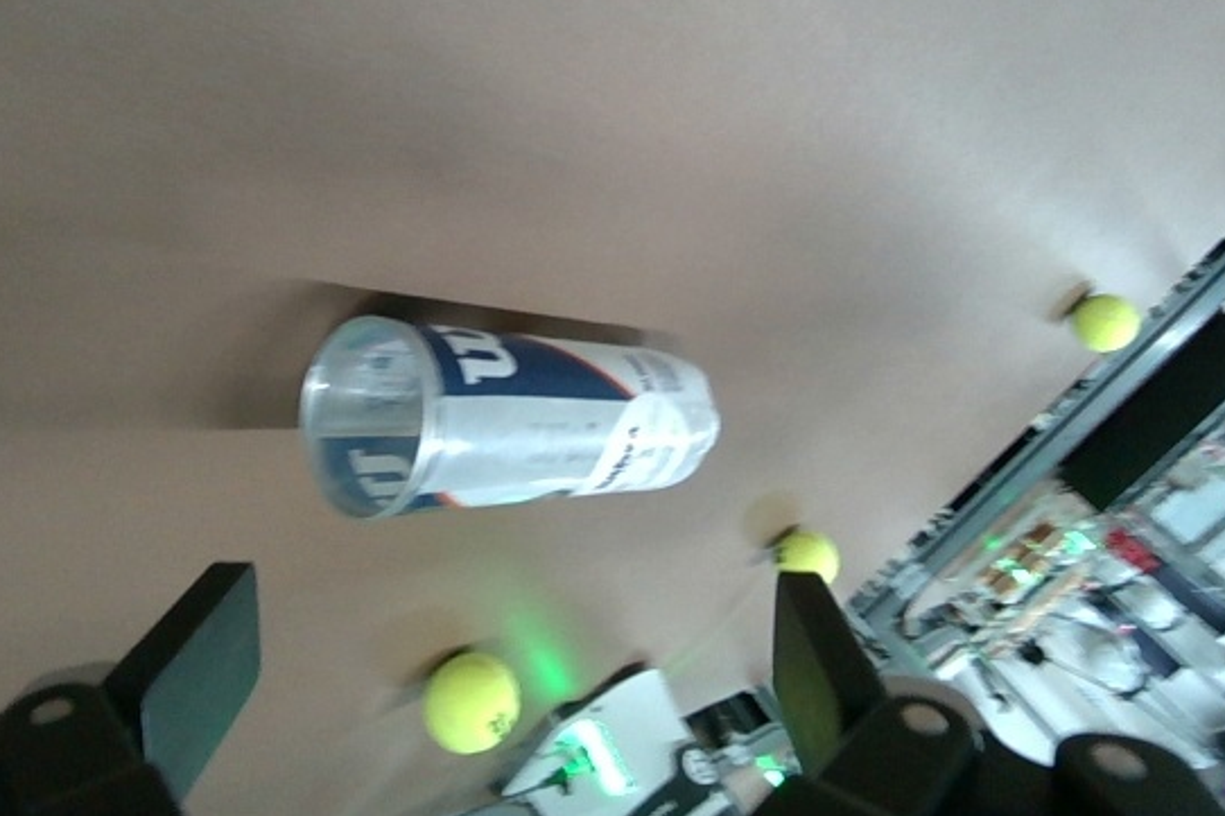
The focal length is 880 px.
Set the gripper width for the tennis ball at pixel <471, 695>: how wide is it (centimeters)?
6.8
What does the can at pixel <432, 414> measure across (centimeters)?
6.9
distance from camera to the can at pixel <432, 414> (centimeters)?
31.2
